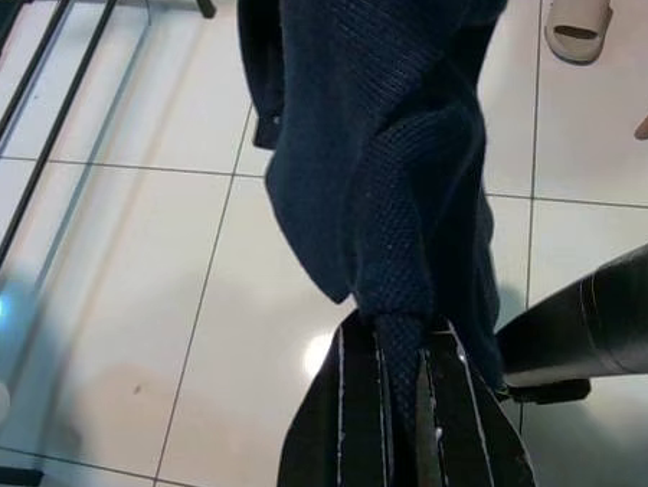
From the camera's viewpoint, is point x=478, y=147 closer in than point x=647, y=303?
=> yes
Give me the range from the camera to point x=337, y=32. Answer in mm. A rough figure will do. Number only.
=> 97
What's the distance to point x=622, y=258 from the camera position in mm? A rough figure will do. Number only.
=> 414
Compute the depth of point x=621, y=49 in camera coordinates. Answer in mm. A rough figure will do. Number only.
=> 1095
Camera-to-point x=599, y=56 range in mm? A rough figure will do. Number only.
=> 1099
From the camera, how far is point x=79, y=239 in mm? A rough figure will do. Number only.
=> 1154
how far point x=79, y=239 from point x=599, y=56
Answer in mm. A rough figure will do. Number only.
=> 1078
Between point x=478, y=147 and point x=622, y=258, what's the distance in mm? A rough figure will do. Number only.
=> 360
